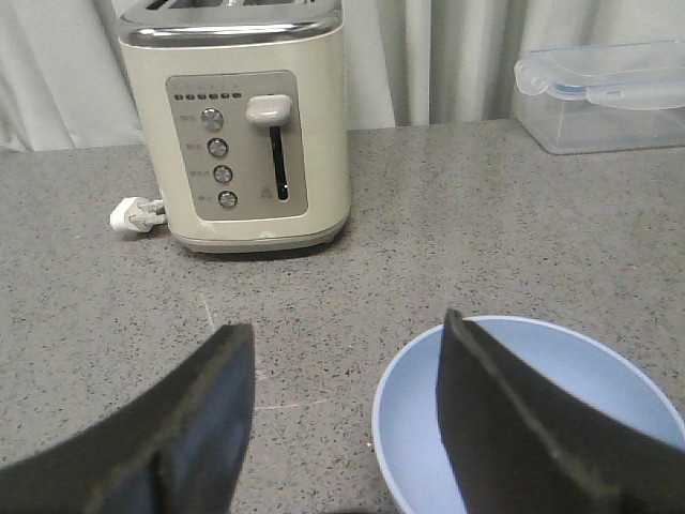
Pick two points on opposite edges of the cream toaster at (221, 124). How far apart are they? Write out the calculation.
Actual size ≈ 13.9 cm
Edges: (143, 128), (344, 119)
Size in pixels = √((344 - 143)² + (128 - 119)²) = 201 px
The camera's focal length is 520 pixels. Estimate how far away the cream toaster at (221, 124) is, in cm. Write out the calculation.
Depth = focal length · actual size / size in pixels = 520 · 13.9 / 201 = 36.0 cm
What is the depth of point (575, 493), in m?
0.07
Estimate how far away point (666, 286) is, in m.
0.38
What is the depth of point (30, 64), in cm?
57.3
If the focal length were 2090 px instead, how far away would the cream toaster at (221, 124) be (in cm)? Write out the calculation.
Depth = focal length · actual size / size in pixels = 2090 · 13.9 / 201 = 144.5 cm
